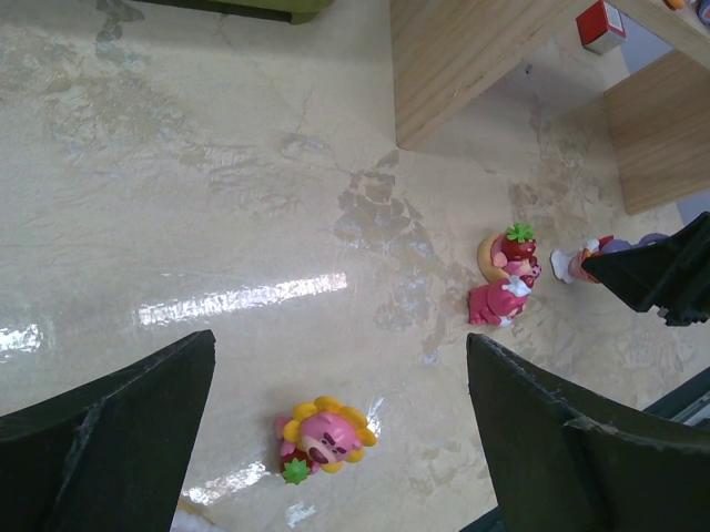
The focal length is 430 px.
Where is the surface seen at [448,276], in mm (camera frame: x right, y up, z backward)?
(82, -7, -411)

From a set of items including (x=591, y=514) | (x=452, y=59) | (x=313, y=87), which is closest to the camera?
(x=591, y=514)

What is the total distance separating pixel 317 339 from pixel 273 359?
38 mm

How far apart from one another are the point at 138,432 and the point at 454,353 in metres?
0.33

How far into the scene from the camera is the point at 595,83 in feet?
2.11

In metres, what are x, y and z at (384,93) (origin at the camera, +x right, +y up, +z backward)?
(0.022, 0.174, -0.427)

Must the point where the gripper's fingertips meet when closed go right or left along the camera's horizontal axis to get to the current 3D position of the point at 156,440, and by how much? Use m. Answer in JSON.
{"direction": "left", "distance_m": 0.042}

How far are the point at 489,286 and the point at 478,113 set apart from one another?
0.21 m

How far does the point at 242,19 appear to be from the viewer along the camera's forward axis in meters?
0.37

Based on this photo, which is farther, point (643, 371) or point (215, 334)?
point (643, 371)

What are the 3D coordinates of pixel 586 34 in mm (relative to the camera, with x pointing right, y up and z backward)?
(342, 358, -652)

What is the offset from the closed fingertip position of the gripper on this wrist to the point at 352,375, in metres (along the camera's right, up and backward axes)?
(0.000, -0.058, -0.191)

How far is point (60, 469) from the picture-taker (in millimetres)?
70

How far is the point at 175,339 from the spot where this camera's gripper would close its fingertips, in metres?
0.18

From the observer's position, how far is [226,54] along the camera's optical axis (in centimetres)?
35.1

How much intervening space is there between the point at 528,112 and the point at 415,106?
219mm

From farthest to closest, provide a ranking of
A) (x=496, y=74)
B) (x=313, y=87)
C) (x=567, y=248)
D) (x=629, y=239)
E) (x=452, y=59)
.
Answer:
(x=629, y=239) > (x=567, y=248) > (x=313, y=87) > (x=452, y=59) > (x=496, y=74)

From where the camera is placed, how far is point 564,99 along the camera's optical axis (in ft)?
1.93

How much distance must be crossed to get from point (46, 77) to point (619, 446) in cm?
36.4

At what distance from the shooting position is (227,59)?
351 mm

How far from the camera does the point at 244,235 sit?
1.060 ft

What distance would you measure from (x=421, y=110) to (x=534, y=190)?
0.649 ft

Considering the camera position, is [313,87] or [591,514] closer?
[591,514]

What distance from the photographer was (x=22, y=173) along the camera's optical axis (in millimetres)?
263

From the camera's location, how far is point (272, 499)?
0.29 metres

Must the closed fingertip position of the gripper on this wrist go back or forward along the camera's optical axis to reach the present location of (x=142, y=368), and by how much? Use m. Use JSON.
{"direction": "back", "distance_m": 0.043}

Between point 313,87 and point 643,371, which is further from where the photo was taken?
point 643,371
